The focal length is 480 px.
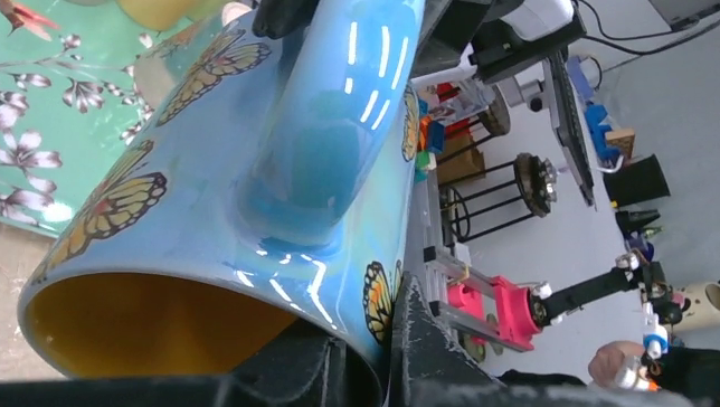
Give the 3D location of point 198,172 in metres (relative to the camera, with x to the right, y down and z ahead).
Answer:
(-0.035, -0.007, 0.108)

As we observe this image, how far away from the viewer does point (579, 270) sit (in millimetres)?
2319

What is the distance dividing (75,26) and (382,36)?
0.544 m

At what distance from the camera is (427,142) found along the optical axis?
0.988 m

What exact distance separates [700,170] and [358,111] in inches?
112.46

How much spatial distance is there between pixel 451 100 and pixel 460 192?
1672 millimetres

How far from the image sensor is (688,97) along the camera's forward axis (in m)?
2.465

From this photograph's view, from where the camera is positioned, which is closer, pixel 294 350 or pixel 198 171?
pixel 294 350

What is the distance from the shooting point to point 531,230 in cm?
252.0

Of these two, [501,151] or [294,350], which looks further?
[501,151]

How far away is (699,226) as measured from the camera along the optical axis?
226.8cm

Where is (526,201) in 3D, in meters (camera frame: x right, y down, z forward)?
(0.818, -0.008, 2.306)

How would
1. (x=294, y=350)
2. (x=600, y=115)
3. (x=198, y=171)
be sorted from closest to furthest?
(x=294, y=350), (x=198, y=171), (x=600, y=115)

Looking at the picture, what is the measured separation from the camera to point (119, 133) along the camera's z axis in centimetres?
51.9

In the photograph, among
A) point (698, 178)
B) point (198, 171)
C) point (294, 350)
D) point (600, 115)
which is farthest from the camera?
point (600, 115)

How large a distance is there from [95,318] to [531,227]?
2593 millimetres

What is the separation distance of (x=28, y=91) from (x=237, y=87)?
42.9 cm

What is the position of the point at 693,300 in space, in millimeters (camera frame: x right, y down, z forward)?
(1596, 464, 2160)

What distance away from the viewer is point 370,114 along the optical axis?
0.087 m

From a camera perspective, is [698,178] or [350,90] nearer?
[350,90]

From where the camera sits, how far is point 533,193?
2.277m

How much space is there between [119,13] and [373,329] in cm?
59.2

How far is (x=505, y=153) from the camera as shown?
2.735 m
